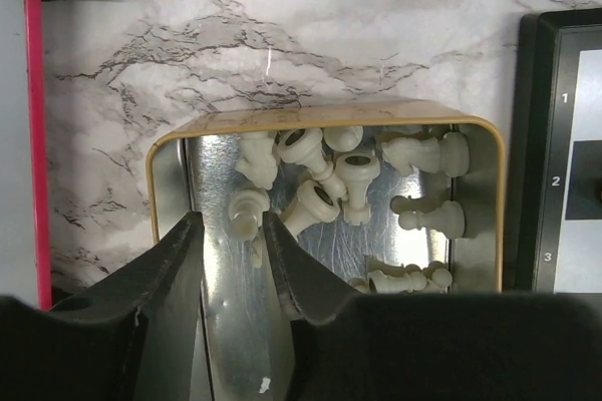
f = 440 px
[INFO] L/R of the board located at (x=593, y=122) w.r.t. gripper: Right
[INFO] the white pawn located at (x=300, y=142) separation from fingertips: 4 cm
[INFO] the board forward separation from the fingertips along the approach axis: 3 cm
